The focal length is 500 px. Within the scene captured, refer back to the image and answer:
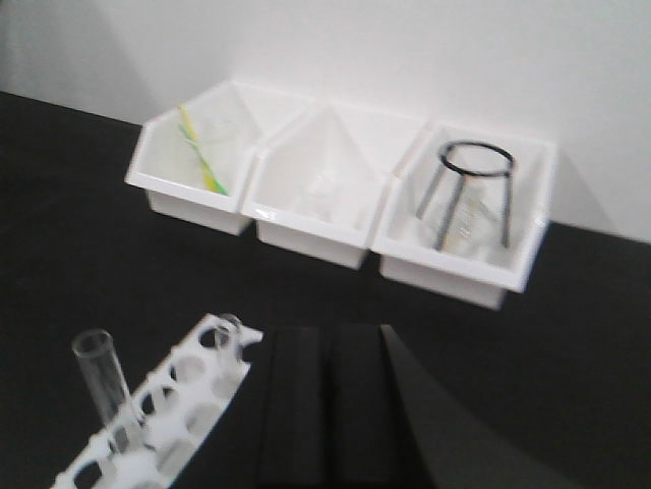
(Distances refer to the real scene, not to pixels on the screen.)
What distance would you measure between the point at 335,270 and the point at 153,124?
29.3 cm

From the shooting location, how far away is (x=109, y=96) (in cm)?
89.6

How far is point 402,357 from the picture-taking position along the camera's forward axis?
0.10 metres

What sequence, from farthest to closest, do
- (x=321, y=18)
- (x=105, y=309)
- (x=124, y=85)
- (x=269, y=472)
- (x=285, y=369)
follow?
(x=124, y=85), (x=321, y=18), (x=105, y=309), (x=285, y=369), (x=269, y=472)

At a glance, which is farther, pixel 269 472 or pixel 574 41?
pixel 574 41

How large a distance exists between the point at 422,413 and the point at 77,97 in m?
1.00

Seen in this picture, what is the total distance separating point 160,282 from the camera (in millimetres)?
563

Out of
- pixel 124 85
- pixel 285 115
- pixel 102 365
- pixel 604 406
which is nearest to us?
pixel 102 365

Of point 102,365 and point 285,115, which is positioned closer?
point 102,365

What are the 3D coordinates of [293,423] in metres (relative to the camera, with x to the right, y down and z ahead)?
(-0.005, 0.031, 0.080)

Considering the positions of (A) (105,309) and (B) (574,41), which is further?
(B) (574,41)

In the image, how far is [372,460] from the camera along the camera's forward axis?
0.08 meters

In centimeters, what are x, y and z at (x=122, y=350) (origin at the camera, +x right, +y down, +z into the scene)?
(-19.4, 11.7, 48.4)

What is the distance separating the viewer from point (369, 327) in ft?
0.37

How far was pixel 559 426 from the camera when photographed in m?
0.43

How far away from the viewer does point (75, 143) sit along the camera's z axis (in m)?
0.83

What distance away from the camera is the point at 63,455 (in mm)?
398

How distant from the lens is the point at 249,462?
0.07 meters

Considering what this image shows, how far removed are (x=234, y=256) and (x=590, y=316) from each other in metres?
0.40

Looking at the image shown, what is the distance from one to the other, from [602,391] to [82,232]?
1.971 ft

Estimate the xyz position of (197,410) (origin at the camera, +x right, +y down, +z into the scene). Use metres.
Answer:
(-0.081, 0.116, 0.323)

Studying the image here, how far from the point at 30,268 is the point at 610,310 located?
64.9 cm

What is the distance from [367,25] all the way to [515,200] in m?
0.29
